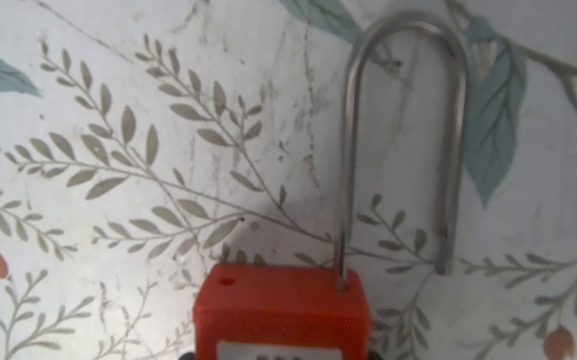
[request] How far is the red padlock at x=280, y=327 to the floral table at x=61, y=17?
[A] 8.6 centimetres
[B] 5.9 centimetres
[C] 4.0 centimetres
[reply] A
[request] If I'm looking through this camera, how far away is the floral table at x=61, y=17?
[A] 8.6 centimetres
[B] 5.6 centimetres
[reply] A
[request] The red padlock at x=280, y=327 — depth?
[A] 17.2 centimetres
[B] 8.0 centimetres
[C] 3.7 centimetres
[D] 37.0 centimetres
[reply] B
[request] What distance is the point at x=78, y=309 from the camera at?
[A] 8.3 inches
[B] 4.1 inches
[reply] B
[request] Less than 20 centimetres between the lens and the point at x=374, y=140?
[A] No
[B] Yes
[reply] B
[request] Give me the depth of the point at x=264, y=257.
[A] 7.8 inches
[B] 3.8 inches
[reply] B
